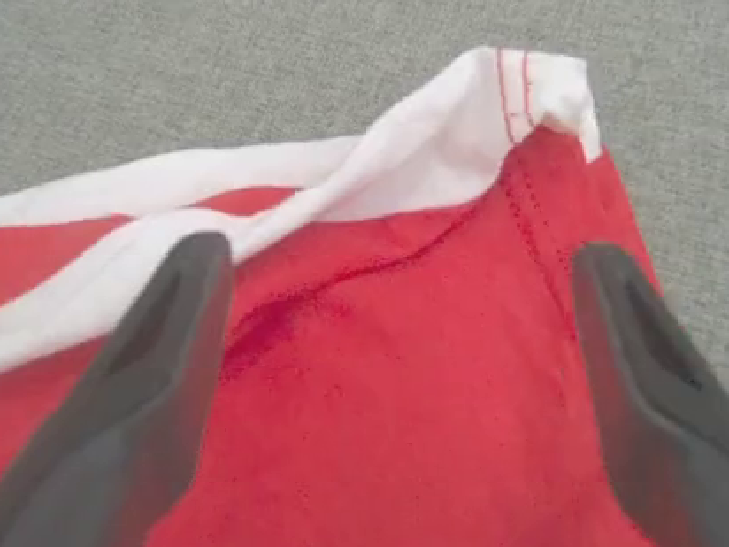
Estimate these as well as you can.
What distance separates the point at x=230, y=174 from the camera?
0.192m from the camera.
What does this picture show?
A piece of red fabric with a white border lies on a grey textured surface between two dark gripper fingers.
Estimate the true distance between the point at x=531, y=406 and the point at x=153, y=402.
Roughly 0.095m in a straight line.
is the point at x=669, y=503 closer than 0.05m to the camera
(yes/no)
No.
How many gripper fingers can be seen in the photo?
Two gripper fingers can be seen.
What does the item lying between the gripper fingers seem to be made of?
It seems to be made of soft woven cloth.
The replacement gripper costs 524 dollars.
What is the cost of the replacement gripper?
The replacement gripper costs 524 dollars.
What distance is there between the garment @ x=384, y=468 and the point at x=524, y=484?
Close to 0.025m.
